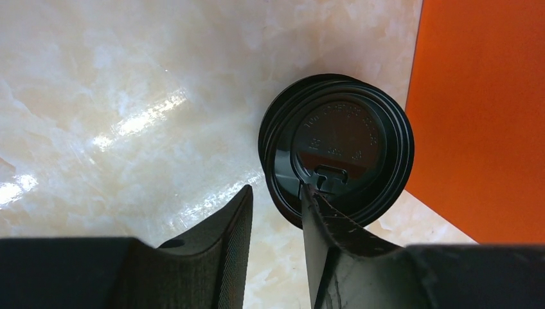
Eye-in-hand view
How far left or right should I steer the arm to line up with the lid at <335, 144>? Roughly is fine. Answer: Right by 4 cm.
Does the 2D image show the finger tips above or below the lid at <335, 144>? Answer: Below.
